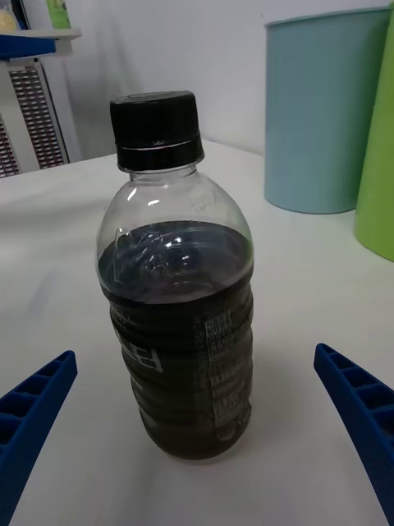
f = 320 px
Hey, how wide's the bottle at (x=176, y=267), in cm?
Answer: About 6.1cm, judging by the image.
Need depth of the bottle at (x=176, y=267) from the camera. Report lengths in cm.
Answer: It's 11.5cm away.
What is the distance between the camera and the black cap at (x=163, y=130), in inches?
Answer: Somewhere near 4.1in.
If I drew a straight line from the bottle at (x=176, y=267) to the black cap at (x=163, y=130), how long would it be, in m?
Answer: I'd say 0.046m.
